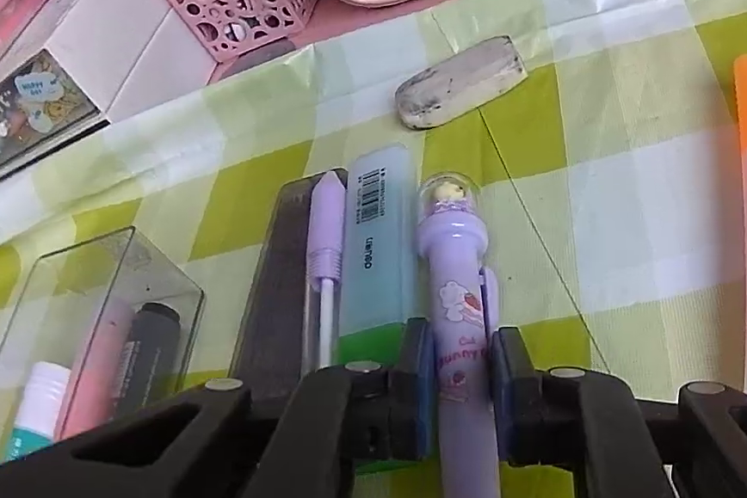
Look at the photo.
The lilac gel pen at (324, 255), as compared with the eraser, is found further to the left in the image.
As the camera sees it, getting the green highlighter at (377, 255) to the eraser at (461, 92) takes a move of 0.026 meters right, 0.056 meters up and 0.044 meters forward.
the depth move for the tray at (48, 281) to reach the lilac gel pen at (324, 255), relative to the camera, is closer
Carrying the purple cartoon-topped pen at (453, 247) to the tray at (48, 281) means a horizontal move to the left in the frame.
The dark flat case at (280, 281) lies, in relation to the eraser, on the left side of it in the image.
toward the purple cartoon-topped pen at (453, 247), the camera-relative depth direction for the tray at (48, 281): closer
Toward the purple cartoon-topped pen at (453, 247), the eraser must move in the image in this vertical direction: down.
